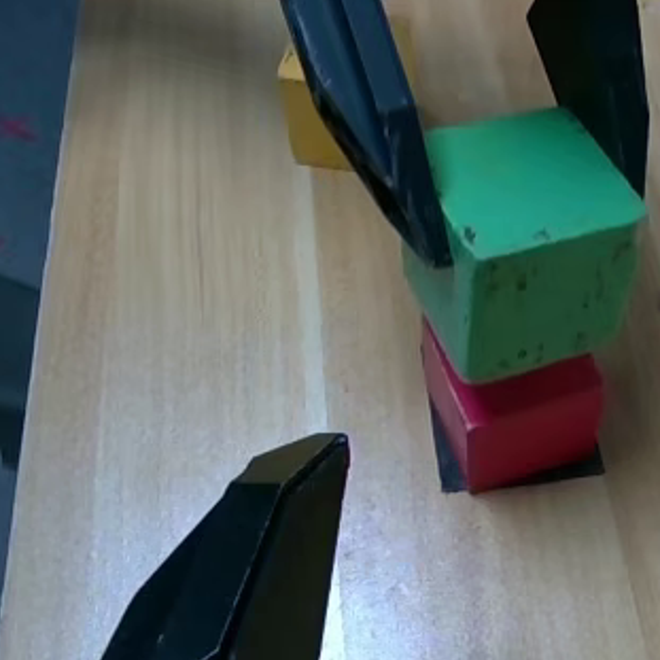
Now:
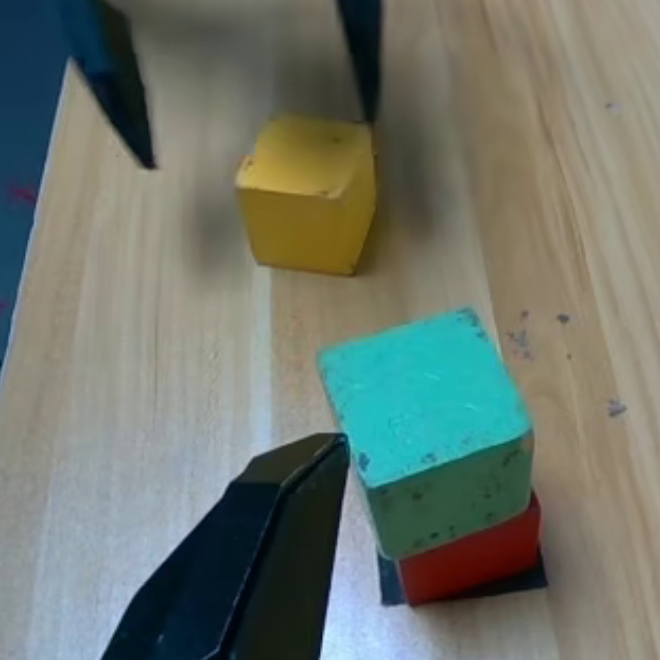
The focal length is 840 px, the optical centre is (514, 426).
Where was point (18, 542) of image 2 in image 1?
[74, 435]
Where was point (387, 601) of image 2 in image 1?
[447, 489]
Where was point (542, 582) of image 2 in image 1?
[599, 470]
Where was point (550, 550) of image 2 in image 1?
[607, 440]
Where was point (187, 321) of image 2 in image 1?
[228, 220]
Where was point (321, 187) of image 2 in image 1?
hidden
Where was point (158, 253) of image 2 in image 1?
[193, 153]
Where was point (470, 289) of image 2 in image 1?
hidden
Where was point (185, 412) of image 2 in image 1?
[233, 309]
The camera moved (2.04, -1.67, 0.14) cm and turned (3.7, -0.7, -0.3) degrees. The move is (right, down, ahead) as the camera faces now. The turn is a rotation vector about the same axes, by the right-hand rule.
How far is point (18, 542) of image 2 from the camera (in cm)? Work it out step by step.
Same point in image 1: (74, 435)
Lens distortion: small
Without the rotation = (74, 435) rotated by (-3.7, 0.7, 0.3) degrees = (86, 487)
Shift in x = 86 − 18 = 68 px
Pixels from centre = 86 − 514 = -428 px
Depth = (focal length × move right − pixels from centre × move ahead) / shift = (840 × 2.04 − (-428) × 0.14) / 68 = (1713.6 − (-59.92)) / 68 = 1773.52 / 68 = 26.1 cm
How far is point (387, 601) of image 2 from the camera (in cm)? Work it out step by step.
Same point in image 1: (447, 489)
Lens distortion: small
Without the rotation = (447, 489) rotated by (-3.7, 0.7, 0.3) degrees = (456, 543)
Shift in x = 456 − 387 = 69 px
Pixels from centre = 456 − 514 = -58 px
Depth = (focal length × move right − pixels from centre × move ahead) / shift = (840 × 2.04 − (-58) × 0.14) / 69 = (1713.6 − (-8.12)) / 69 = 1721.72 / 69 = 25.0 cm
